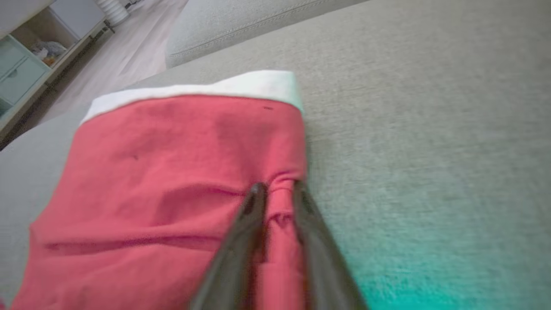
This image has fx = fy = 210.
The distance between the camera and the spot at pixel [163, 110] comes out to 104 mm.
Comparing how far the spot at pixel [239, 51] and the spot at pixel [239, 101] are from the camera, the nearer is the spot at pixel [239, 101].
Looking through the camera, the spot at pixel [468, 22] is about 135 mm away.
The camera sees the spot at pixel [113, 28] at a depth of 2422 mm.
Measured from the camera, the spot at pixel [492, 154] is 86 mm away.
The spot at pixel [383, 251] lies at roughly 80 mm from the camera.
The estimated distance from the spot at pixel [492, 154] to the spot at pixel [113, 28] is 3526 mm.
